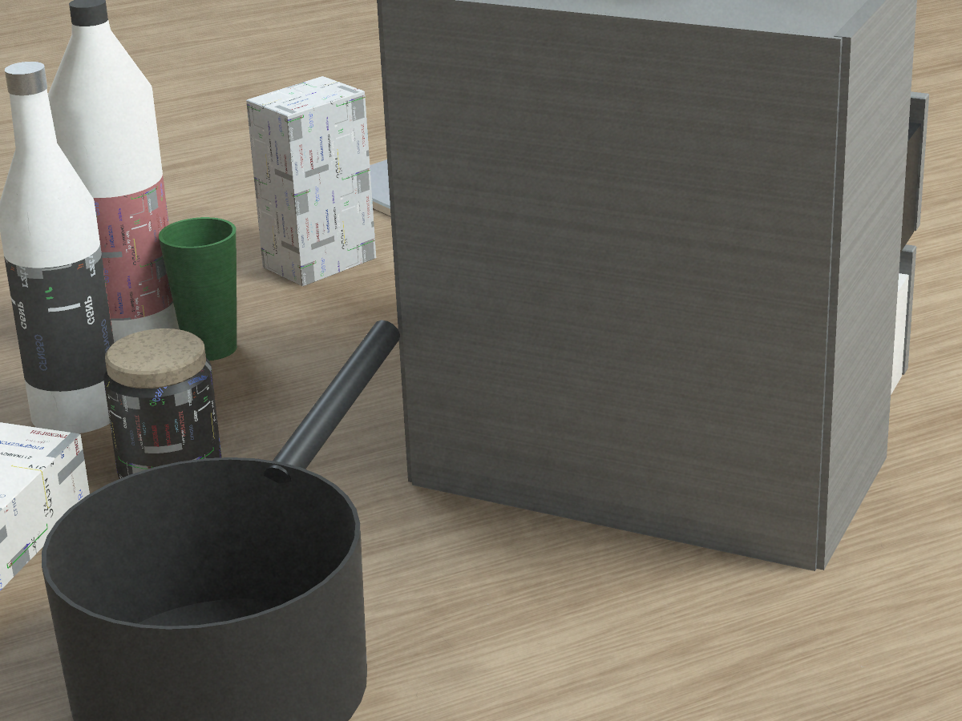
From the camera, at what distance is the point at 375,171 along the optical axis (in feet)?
6.706

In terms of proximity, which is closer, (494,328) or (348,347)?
(494,328)

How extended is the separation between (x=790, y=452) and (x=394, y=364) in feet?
1.481

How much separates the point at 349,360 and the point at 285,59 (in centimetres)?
111.9

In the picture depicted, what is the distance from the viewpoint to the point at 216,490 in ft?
4.317

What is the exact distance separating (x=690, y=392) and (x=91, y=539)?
420 millimetres

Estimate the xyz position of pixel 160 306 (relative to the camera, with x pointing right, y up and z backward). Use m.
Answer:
(-0.280, 0.047, -1.691)

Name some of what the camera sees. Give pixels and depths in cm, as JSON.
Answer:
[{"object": "box", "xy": [312, 179], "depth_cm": 178.7}, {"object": "pot", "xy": [216, 572], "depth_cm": 134.4}]

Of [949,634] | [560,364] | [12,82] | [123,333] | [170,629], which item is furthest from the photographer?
[123,333]

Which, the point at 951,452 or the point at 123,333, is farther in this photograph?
the point at 123,333

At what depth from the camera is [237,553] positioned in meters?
1.338

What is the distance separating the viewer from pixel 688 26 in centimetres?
122.6

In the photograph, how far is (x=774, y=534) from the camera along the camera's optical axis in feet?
4.479

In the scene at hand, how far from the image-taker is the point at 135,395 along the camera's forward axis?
4.751 ft

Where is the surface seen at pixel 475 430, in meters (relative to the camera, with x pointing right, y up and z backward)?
(-0.004, -0.052, -1.440)

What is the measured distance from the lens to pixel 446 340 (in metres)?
1.416

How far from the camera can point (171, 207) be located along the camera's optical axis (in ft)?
6.589

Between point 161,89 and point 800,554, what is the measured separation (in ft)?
4.095
